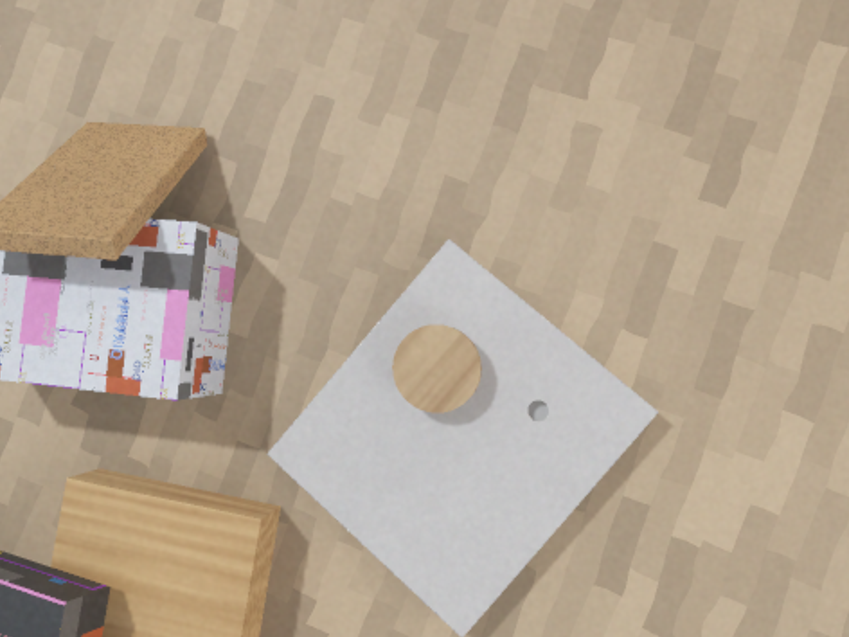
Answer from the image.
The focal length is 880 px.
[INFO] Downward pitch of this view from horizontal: 84 degrees
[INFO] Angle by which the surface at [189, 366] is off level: 89 degrees
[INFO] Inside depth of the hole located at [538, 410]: 4 millimetres
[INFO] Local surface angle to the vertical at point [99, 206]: 38 degrees
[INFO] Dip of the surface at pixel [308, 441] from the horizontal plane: 0 degrees
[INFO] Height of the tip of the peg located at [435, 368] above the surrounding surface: 11 millimetres
